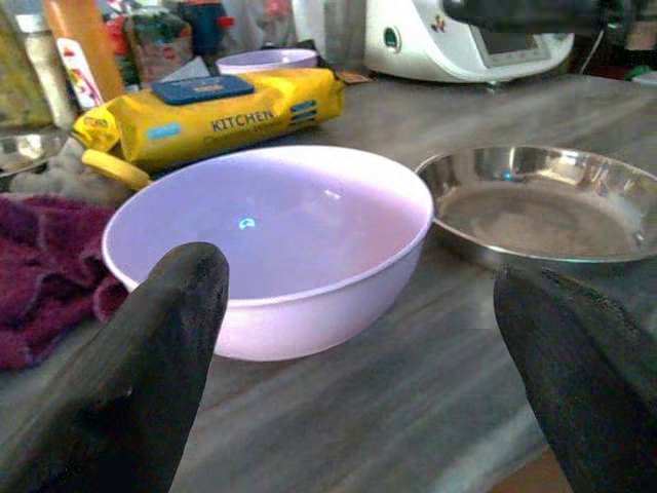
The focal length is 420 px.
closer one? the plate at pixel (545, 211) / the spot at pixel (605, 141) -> the plate at pixel (545, 211)
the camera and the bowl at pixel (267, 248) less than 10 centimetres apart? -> no
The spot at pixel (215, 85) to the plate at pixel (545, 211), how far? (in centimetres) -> approx. 32.1 centimetres
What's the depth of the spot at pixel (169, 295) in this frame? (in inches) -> approx. 2.8 inches
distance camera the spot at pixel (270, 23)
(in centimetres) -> approx. 64.2 centimetres
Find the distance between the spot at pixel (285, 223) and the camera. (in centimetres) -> approx. 24.0 centimetres
